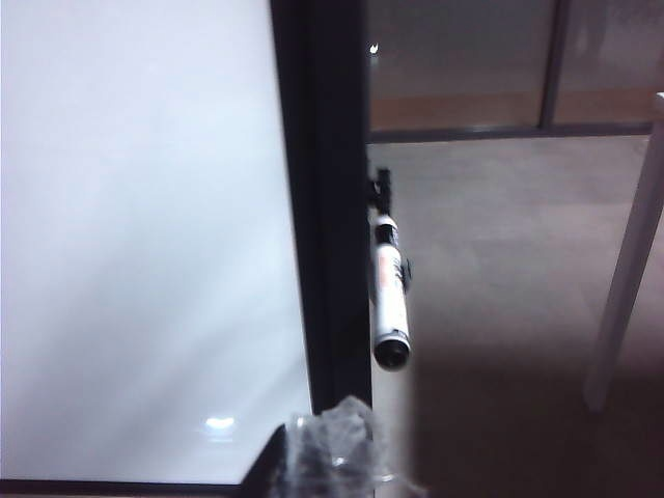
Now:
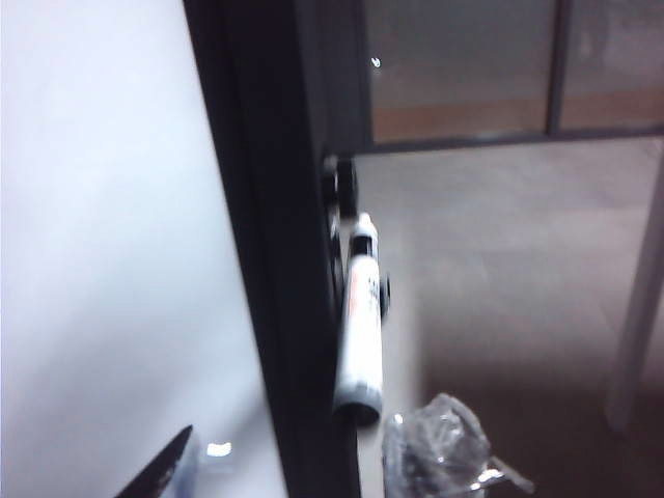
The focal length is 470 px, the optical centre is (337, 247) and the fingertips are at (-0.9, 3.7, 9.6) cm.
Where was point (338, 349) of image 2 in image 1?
[371, 311]
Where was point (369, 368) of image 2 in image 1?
[398, 323]
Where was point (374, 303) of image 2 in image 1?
[397, 280]
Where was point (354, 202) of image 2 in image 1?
[388, 202]
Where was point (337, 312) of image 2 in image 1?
[370, 285]
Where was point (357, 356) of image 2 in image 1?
[389, 313]
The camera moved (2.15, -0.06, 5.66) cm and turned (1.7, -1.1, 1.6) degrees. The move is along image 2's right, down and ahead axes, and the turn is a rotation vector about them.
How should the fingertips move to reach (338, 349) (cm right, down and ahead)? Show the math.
Match in image 1: (371, 311)
Lens distortion: small
Corrected for the turn = (371, 311) rotated by (-1.7, 1.1, -1.6) degrees = (382, 324)
Disparity in x = 382 - 338 = 44 px
Pixels from centre = 382 - 337 = 45 px
Depth = (focal length × move right - pixels from centre × move ahead) / disparity = (470 × 2.15 - 45 × 5.66) / 44 = (1010.5 - 254.7) / 44 = 755.8 / 44 = 17.2 cm
Right of the camera = (x - centre x) × depth / focal length = (338 - 337) × 17.2 / 470 = 0.0 cm
Down from the camera = (y - centre y) × depth / focal length = (349 - 247) × 17.2 / 470 = 3.7 cm
From the fingertips = (right, down, depth) - fingertips = (0.0, 3.7, 17.2) - (-0.9, 3.7, 9.6) = (0.9, 0.0, 7.6) cm
Is that point where the fingertips would close? no
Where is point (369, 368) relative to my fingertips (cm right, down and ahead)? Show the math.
Match in image 1: (398, 323)
Lens distortion: small
Corrected for the turn = (398, 323) rotated by (-1.7, 1.1, -1.6) degrees = (410, 336)
Disparity in x = 410 - 369 = 41 px
Pixels from centre = 410 - 337 = 73 px
Depth = (focal length × move right - pixels from centre × move ahead) / disparity = (470 × 2.15 - 73 × 5.66) / 41 = (1010.5 - 413.18) / 41 = 597.32 / 41 = 14.6 cm
Right of the camera = (x - centre x) × depth / focal length = (369 - 337) × 14.6 / 470 = 1.0 cm
Down from the camera = (y - centre y) × depth / focal length = (368 - 247) × 14.6 / 470 = 3.8 cm
From the fingertips = (right, down, depth) - fingertips = (1.0, 3.8, 14.6) - (-0.9, 3.7, 9.6) = (1.9, 0.1, 5.0) cm
Is that point where the fingertips would close? no
